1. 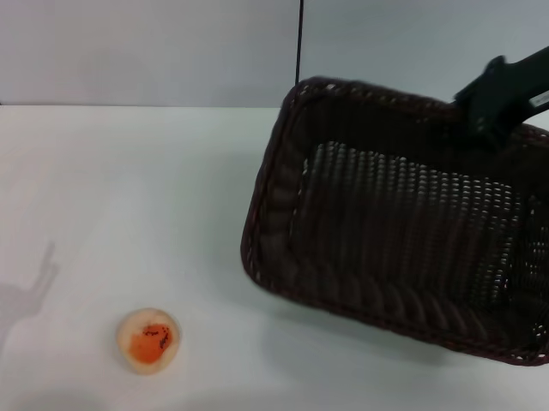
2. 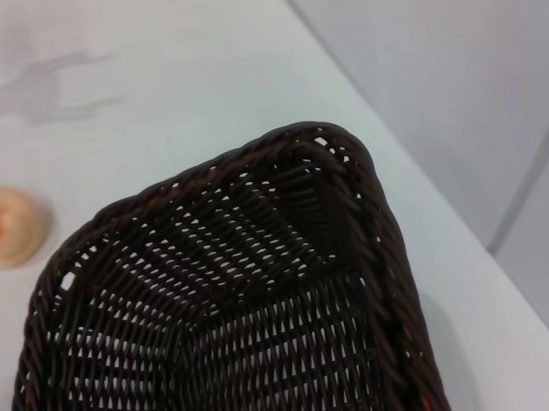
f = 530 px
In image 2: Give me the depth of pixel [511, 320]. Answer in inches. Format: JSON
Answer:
{"result_in": 14.7}
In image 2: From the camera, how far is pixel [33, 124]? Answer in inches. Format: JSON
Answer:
{"result_in": 19.7}
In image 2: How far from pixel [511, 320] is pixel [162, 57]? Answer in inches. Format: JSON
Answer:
{"result_in": 15.8}
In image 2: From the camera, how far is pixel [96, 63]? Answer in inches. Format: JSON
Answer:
{"result_in": 21.3}
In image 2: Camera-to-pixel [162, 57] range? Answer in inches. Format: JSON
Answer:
{"result_in": 21.4}
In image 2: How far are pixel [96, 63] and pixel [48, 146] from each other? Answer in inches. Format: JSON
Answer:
{"result_in": 4.3}
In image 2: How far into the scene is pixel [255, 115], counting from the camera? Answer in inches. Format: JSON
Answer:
{"result_in": 19.5}
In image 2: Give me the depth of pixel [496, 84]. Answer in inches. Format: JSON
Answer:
{"result_in": 12.7}
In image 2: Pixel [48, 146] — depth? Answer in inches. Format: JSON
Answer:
{"result_in": 19.1}
